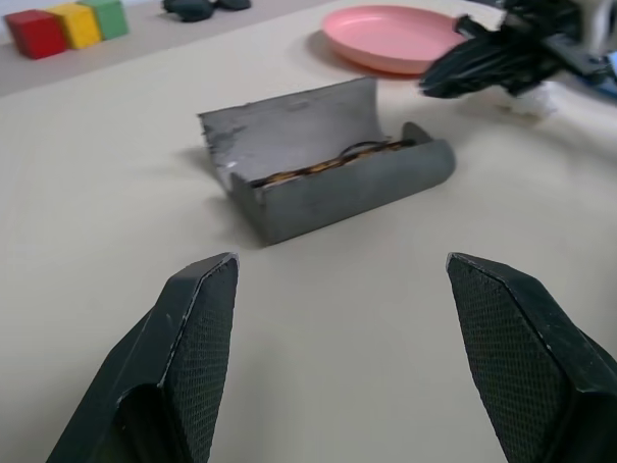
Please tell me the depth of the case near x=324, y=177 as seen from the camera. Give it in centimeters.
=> I'd say 25.9 centimeters.
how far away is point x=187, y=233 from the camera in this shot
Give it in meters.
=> The camera is 0.258 meters from point x=187, y=233.
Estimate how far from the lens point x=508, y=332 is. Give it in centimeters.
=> I'd say 7.4 centimeters.
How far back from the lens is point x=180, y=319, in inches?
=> About 2.6 inches.
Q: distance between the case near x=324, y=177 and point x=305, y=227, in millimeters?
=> About 34 millimeters apart.
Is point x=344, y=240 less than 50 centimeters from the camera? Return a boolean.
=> true
